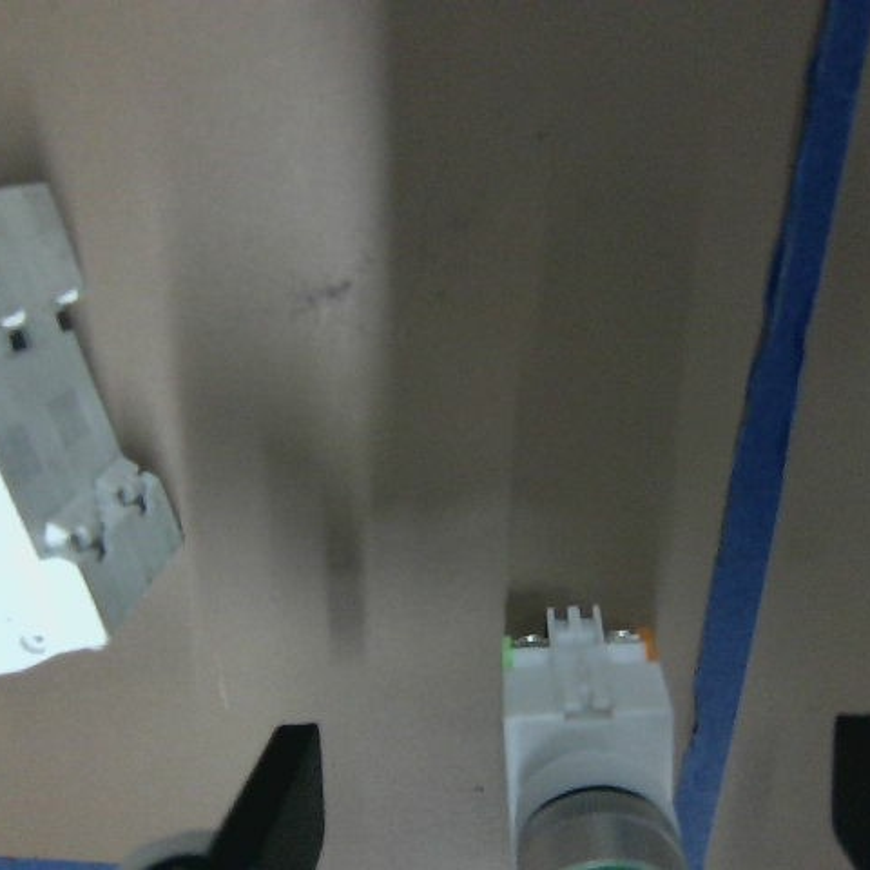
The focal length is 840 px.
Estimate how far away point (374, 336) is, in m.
0.158
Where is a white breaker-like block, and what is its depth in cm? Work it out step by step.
Position in the image: (48, 533)
Opposite edges: (50, 198), (50, 655)
Apparent span = 655 − 198 = 457 px
Physical span ≈ 7.9 cm
Depth = focal length × physical span ÷ apparent span = 840 × 7.9 ÷ 457 = 14.5 cm
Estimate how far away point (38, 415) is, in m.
0.141
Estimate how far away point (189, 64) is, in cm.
14.2
